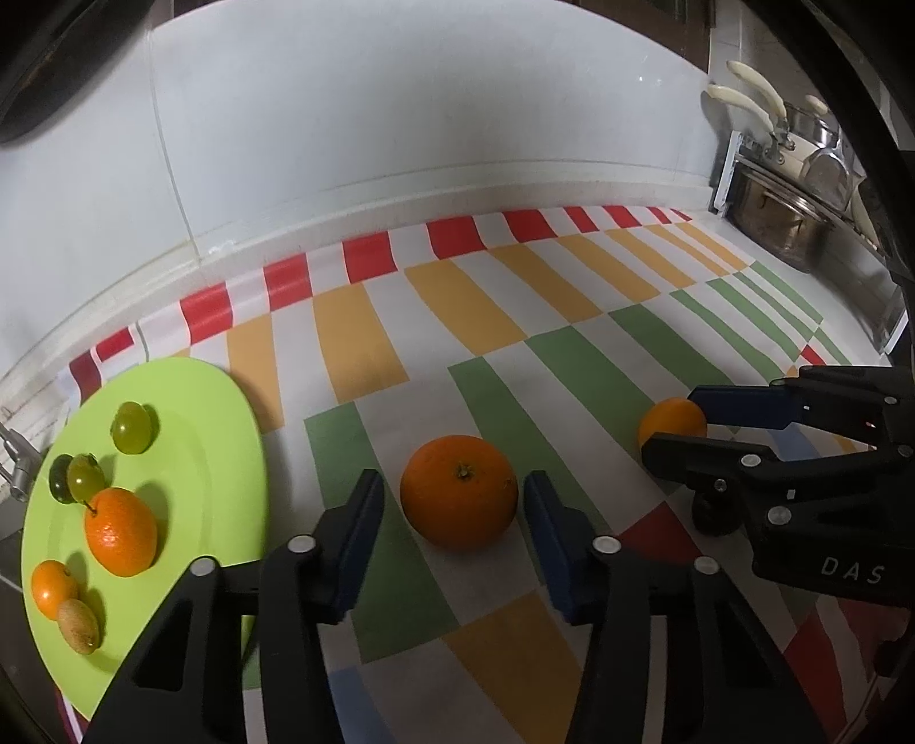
Query: Edge to edge, how wide is the large orange at (459, 491)?
Result: 4.0 centimeters
Query: How far back from the lens is the cloth at (515, 321)?
Result: 20.9 centimeters
Query: Where along the depth axis is the green plate at (223, 458), counting from the camera?
Result: 12.9 centimeters
Query: I want to know how far the large orange at (459, 491) is from the camera.
Result: 10.6 centimeters
